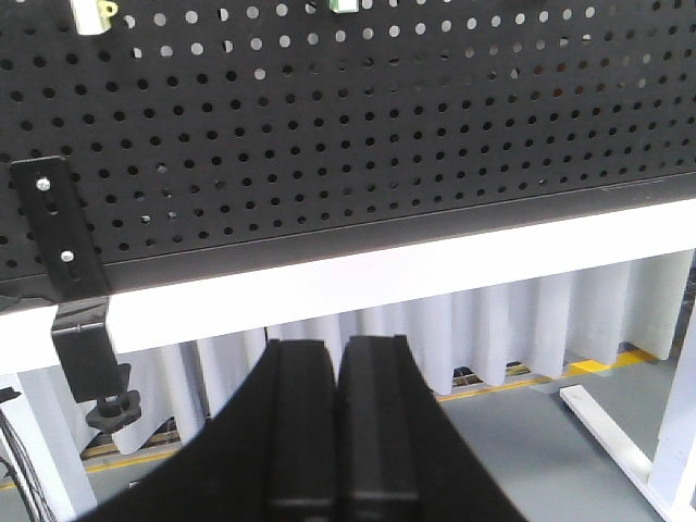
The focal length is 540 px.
- I'd like the distance from the camera to the spot at pixel 518,133. Tell me briefly.
- Looks like 34.9 centimetres.
- In this picture, how far from the camera is the spot at pixel 568,482? Tell me briefly.
- That's 115.1 centimetres.
- Give the depth of the spot at pixel 337,397 relative to the camera. Tell me briefly.
- Roughly 9.3 centimetres from the viewpoint.
- If you measured from the camera, would the spot at pixel 21,286 or the spot at pixel 522,327 be closer? Tell me briefly.
- The closer one is the spot at pixel 21,286.
- The spot at pixel 568,482 and the spot at pixel 522,327: distance? Tell me briefly.
- 37.3 centimetres or so.
- Depth to the spot at pixel 643,282, please. Tell me briefly.
- I'd estimate 139.6 centimetres.
- For this image, determine the depth of the spot at pixel 64,81. Tell me briefly.
- Close to 27.8 centimetres.
- Please estimate how far the spot at pixel 64,81 lies from the spot at pixel 518,133. Tell me briefly.
- About 26.8 centimetres.
